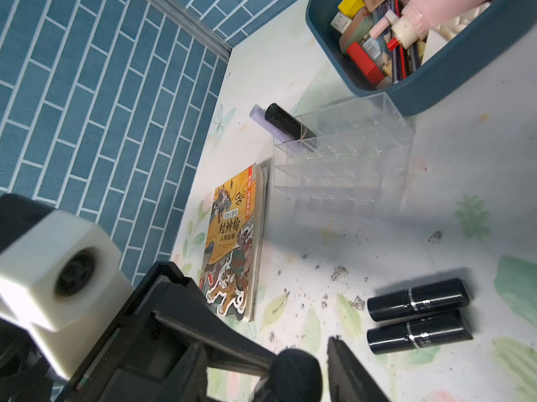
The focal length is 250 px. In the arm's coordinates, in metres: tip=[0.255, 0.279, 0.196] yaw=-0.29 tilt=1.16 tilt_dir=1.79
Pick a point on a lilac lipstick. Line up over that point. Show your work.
Lilac lipstick: at (257, 111)
Where the gripper would land: (305, 350)
Error right in the picture ≈ -0.089 m
Error up in the picture ≈ 0.233 m
Picture right, in the arm's axes = (cos(yaw), sin(yaw)) = (cos(-0.29), sin(-0.29)) = (0.958, -0.286)
Picture up, in the arm's axes = (-sin(yaw), cos(yaw)) = (0.286, 0.958)
Move = error right * picture right + error up * picture up = -0.089 * (0.958, -0.286) + 0.233 * (0.286, 0.958) = (-0.019, 0.249) m
New position = tip + move = (0.255, 0.279) + (-0.019, 0.249) = (0.236, 0.528) m
Distance to move = sqrt((-0.019)^2 + 0.249^2) = 0.250 m
Lined up already (within 0.02 m)? 0.250 >= 0.02, so no
